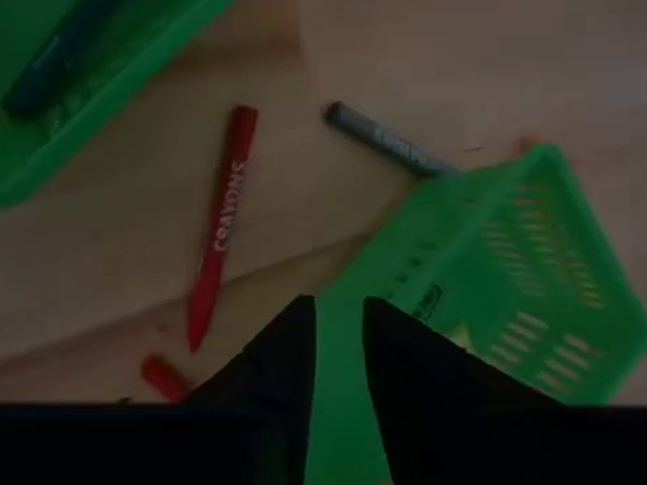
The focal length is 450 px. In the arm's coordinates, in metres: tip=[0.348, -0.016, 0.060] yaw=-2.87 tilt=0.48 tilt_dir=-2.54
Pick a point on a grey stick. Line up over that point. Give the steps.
Grey stick: at (389, 140)
Going straight down, the gripper lands at: (250, 261)
Gap right in the image: about 0.056 m
Gap up in the image: about 0.046 m
Image right, in the arm's axes = (cos(yaw), sin(yaw)) = (cos(-2.87), sin(-2.87)) = (-0.963, -0.268)
Image up, in the arm's axes = (-sin(yaw), cos(yaw)) = (0.268, -0.963)
Move = gap right * image right + gap up * image up = 0.056 * (-0.963, -0.268) + 0.046 * (0.268, -0.963) = (-0.042, -0.059) m
Goal = tip + move = (0.348, -0.016) + (-0.042, -0.059) = (0.306, -0.075) m
Length of the move = sqrt((-0.042)^2 + (-0.059)^2) = 0.072 m
Lined up to begin with (within 0.02 m)? 0.072 >= 0.02, so no
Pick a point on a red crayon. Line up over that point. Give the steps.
Red crayon: at (221, 217)
Going straight down, the gripper lands at: (250, 261)
Gap right in the image: about -0.011 m
Gap up in the image: about 0.019 m
Image right, in the arm's axes = (cos(yaw), sin(yaw)) = (cos(-2.87), sin(-2.87)) = (-0.963, -0.268)
Image up, in the arm's axes = (-sin(yaw), cos(yaw)) = (0.268, -0.963)
Move = gap right * image right + gap up * image up = -0.011 * (-0.963, -0.268) + 0.019 * (0.268, -0.963) = (0.016, -0.015) m
Goal = tip + move = (0.348, -0.016) + (0.016, -0.015) = (0.364, -0.031) m
Length of the move = sqrt(0.016^2 + (-0.015)^2) = 0.022 m
Lined up to begin with (within 0.02 m)? 0.022 >= 0.02, so no
